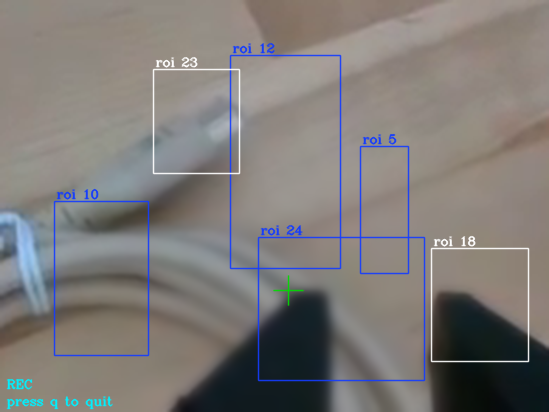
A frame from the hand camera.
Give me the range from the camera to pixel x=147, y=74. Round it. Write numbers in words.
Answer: Ten inches.
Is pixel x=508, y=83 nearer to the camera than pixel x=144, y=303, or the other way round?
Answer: Pixel x=144, y=303.
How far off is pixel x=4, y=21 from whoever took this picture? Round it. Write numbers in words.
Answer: Ten inches.
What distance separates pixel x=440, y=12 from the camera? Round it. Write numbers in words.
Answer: Ten inches.
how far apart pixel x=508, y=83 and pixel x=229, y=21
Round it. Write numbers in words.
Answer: Three inches.
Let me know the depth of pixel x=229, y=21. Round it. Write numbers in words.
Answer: Ten inches.
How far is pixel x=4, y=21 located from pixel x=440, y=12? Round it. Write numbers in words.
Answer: Five inches.
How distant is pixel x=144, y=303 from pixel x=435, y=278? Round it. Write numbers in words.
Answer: Three inches.
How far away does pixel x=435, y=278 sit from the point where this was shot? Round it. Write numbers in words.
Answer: Nine inches.
